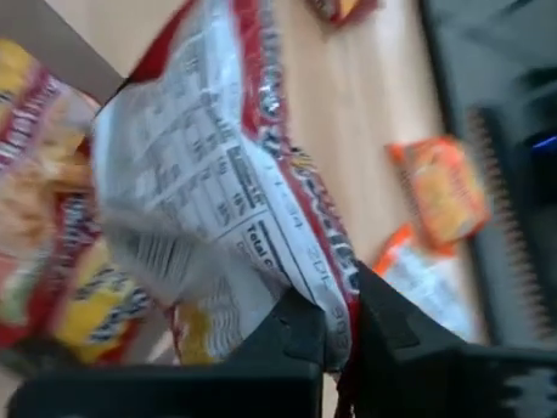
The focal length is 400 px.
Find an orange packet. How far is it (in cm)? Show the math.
Pixel: (444, 187)
Opposite edges: (424, 141), (464, 238)
Apparent span = sqrt((464 - 424)^2 + (238 - 141)^2) = 105 px
Physical span ≈ 12.0 cm
Distance from the camera = focal length * physical span / apparent span = 400 * 12.0 / 105 = 45.7 cm
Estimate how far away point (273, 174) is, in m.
0.087
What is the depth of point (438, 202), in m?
0.447
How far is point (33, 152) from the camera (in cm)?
19.3
